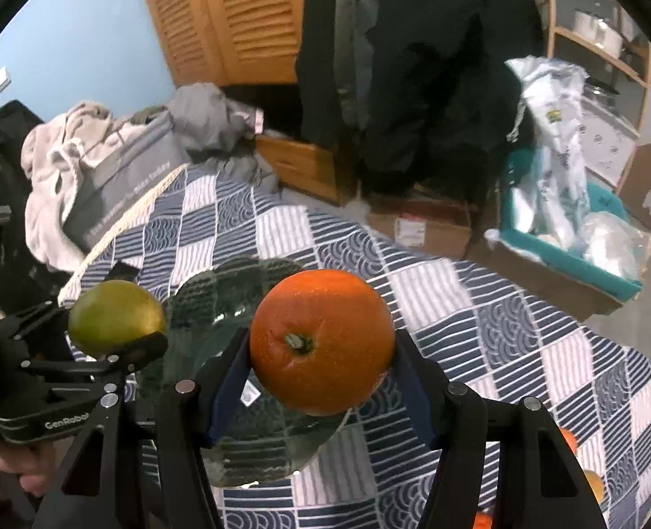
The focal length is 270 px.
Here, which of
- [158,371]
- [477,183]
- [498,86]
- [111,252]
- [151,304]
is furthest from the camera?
[477,183]

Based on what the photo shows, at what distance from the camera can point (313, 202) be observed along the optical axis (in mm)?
930

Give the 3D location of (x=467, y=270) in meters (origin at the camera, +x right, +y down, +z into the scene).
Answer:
(0.163, 0.007, 0.286)

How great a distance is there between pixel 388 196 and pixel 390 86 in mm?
394

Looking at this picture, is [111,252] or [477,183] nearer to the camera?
[111,252]

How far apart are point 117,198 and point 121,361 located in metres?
0.48

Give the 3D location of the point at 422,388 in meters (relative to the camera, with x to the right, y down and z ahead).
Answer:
(0.031, 0.039, 0.077)

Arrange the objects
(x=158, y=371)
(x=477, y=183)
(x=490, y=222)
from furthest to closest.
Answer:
(x=477, y=183) → (x=490, y=222) → (x=158, y=371)

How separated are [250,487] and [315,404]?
194mm

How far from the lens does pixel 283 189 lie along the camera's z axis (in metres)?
0.99

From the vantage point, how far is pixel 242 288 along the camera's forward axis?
333 mm

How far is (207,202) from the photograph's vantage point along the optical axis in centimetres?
43.1

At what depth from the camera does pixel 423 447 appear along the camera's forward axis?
193 millimetres

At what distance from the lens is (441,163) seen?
21.54 inches

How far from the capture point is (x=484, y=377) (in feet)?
0.74

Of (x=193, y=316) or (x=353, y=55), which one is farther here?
(x=353, y=55)

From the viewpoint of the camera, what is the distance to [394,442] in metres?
0.19

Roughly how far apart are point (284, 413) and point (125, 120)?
2.618ft

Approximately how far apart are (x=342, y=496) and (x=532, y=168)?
56.4cm

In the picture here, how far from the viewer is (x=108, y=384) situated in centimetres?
9.5

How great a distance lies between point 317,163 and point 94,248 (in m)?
0.65

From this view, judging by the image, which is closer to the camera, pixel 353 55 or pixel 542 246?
pixel 542 246

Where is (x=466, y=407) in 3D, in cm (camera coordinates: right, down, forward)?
(4.1, 4.2, 6.4)
